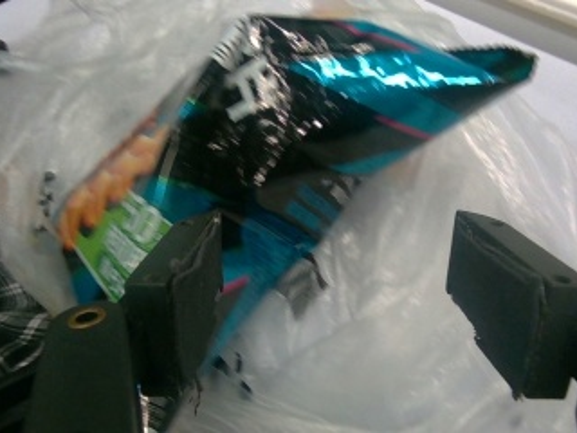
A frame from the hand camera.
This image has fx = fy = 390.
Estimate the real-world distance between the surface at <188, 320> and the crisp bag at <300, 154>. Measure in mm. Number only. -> 89
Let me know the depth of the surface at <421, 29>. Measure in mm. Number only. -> 270
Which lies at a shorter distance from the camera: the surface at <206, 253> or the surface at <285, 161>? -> surface at <206, 253>
